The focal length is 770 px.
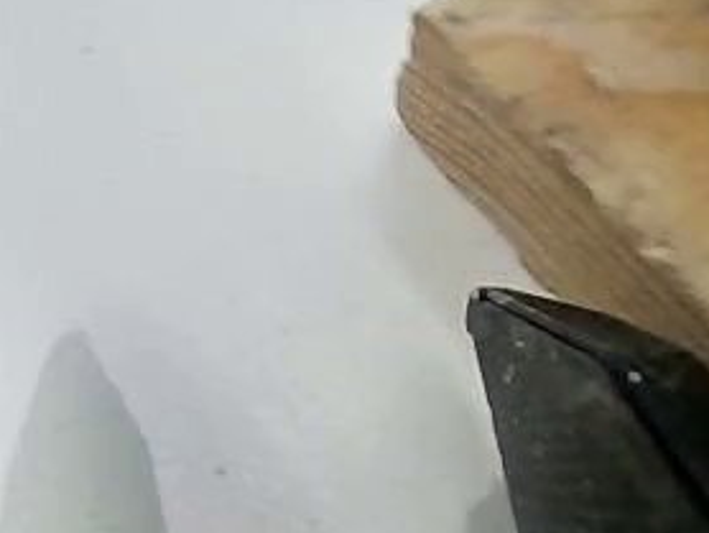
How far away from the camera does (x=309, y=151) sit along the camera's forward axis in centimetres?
12.7

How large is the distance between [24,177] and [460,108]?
71 mm

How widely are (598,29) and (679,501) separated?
67 mm

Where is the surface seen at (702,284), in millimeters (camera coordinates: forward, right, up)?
(88, 36, -2)

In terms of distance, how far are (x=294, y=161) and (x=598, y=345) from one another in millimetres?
65

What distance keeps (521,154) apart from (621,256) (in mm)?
19

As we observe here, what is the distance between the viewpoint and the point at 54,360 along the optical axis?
0.109m

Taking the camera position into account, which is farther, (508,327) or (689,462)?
(508,327)

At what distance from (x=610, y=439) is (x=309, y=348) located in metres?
0.050

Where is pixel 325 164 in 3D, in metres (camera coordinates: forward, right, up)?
(0.126, -0.005, 0.017)

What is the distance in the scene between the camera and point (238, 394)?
107 mm

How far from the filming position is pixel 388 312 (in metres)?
0.114

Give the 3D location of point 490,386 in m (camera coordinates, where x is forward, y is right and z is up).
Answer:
(0.093, 0.015, -0.014)

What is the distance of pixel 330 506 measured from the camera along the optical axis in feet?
0.329

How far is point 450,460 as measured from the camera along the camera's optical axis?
4.09 inches

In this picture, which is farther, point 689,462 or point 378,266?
point 378,266

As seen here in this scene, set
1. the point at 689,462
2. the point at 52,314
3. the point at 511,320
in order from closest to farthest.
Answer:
the point at 689,462 < the point at 511,320 < the point at 52,314

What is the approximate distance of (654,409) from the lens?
67 millimetres

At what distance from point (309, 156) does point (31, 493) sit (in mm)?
66

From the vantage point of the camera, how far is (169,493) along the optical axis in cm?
10.0

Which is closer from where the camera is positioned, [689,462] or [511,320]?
[689,462]

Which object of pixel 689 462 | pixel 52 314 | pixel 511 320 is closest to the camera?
pixel 689 462

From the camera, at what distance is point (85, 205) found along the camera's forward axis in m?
0.122
